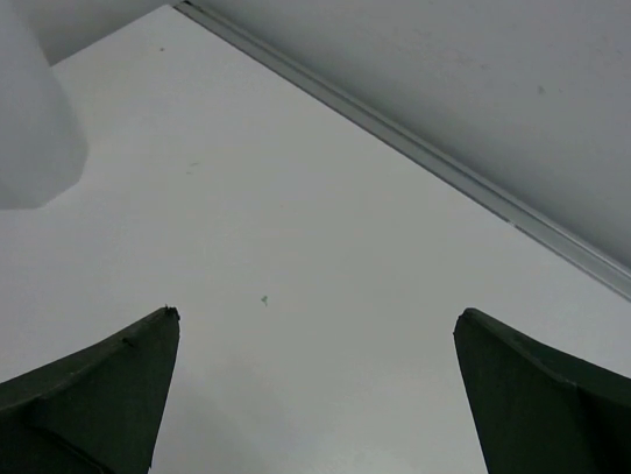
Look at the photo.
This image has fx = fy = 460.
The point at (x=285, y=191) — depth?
Approx. 24.9 inches.
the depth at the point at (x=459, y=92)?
Approx. 24.6 inches.
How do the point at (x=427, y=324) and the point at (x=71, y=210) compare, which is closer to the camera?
The point at (x=427, y=324).
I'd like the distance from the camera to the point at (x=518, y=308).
Approx. 21.1 inches.
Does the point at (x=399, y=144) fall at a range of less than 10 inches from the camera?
No.
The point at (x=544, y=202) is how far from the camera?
Approx. 24.7 inches.
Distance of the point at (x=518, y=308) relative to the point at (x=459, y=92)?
Approx. 11.7 inches.
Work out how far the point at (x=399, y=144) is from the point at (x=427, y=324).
Approx. 11.2 inches.
